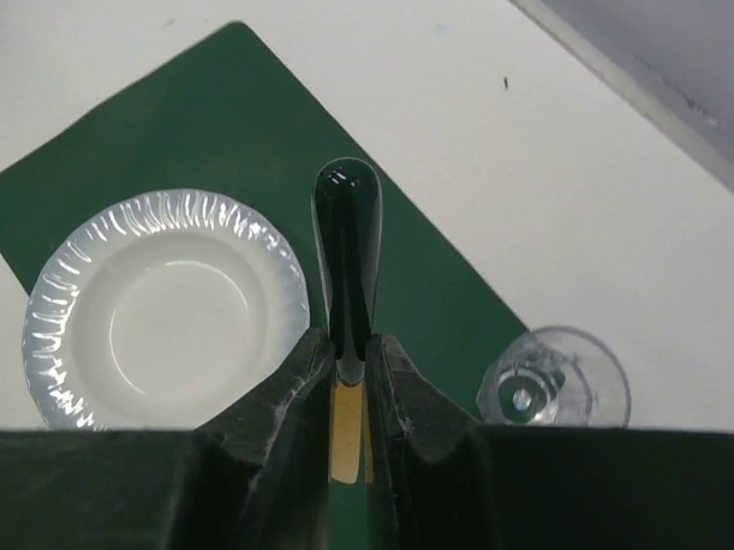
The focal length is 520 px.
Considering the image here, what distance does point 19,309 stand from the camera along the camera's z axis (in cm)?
41.7

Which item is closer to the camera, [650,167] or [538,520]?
[538,520]

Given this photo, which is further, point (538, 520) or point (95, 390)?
point (95, 390)

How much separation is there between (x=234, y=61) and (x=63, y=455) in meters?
0.510

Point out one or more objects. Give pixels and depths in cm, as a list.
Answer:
- knife [347,229]: 11.2 cm
- placemat [214,121]: 46.5 cm

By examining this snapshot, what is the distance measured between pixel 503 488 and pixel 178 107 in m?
0.502

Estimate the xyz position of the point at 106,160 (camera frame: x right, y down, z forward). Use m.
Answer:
(-0.231, -0.102, 0.455)

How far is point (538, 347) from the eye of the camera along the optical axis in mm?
410

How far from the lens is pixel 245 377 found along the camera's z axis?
0.393 m

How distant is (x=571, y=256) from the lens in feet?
1.419

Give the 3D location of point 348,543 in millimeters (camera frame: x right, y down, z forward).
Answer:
(-13, 194, 372)

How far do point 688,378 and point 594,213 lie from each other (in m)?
0.151

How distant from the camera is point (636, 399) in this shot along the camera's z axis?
1.319 feet

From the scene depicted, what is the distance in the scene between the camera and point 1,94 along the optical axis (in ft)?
1.552

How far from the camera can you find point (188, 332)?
0.405 m

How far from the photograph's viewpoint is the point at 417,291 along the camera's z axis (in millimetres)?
424

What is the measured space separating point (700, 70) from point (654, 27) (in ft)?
0.176

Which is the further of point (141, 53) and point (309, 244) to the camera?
point (141, 53)
